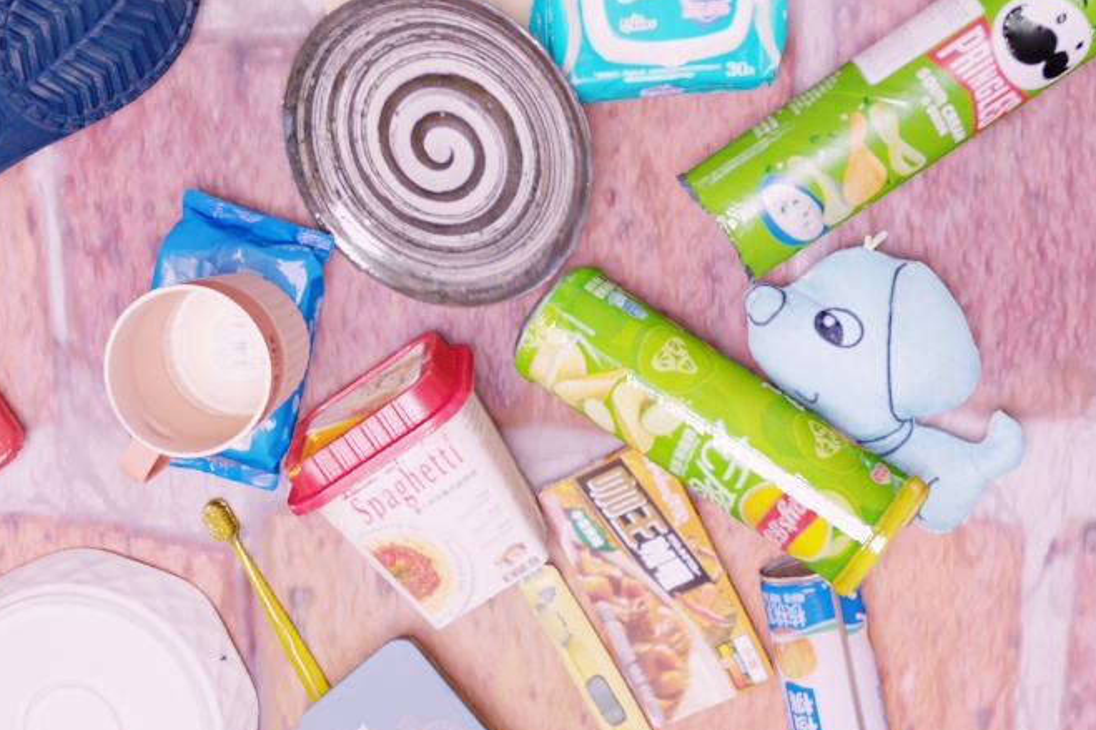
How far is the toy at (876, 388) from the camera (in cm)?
80.5
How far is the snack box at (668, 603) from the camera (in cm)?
85.9
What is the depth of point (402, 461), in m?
0.773
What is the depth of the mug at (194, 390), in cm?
78.0
